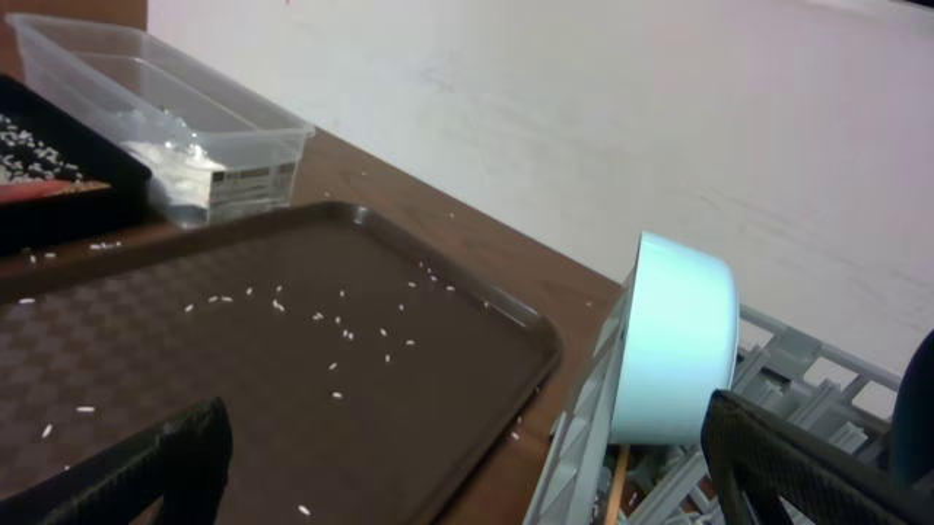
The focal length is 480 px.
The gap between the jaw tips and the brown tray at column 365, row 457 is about 8 inches.
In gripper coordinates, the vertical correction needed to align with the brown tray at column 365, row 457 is 6 inches down.
